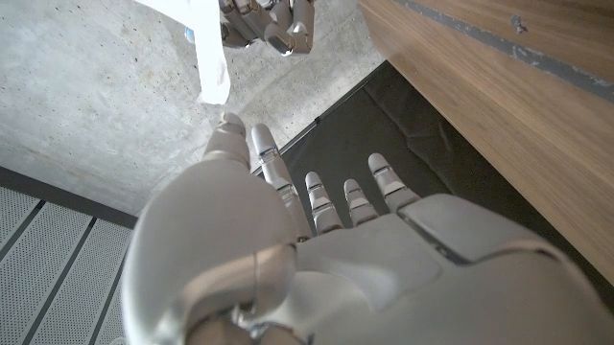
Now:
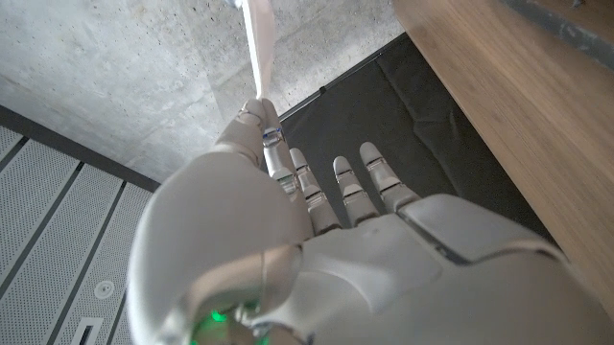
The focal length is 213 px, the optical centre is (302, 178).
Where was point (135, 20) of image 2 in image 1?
[143, 83]
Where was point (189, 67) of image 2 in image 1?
[193, 117]
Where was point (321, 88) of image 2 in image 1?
[316, 119]
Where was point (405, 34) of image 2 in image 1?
[386, 61]
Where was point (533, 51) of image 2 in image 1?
[497, 68]
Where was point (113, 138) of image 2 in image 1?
[124, 190]
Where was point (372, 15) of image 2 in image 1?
[354, 50]
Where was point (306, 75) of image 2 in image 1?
[301, 109]
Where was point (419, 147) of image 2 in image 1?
[416, 161]
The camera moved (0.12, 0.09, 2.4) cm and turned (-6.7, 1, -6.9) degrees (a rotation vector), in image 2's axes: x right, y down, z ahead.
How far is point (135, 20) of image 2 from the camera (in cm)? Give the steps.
In image 1: (143, 83)
Lens distortion: small, but non-square pixels can throw off triangulation
Depth by eye ≈ 70.5 cm
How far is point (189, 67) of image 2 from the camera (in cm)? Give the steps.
In image 1: (193, 117)
Lens distortion: small, but non-square pixels can throw off triangulation
Depth by eye ≈ 83.0 cm
